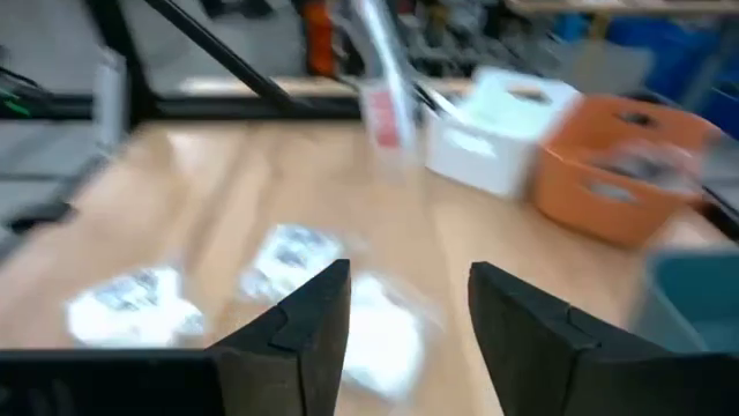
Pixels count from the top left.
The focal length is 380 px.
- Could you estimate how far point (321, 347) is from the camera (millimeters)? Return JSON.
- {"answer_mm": 71}
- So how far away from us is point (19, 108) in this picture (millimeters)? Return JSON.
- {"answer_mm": 572}
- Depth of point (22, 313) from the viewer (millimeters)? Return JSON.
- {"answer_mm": 303}
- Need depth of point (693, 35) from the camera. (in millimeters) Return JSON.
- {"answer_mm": 2441}
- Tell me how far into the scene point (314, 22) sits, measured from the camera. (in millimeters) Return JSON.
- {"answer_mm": 2335}
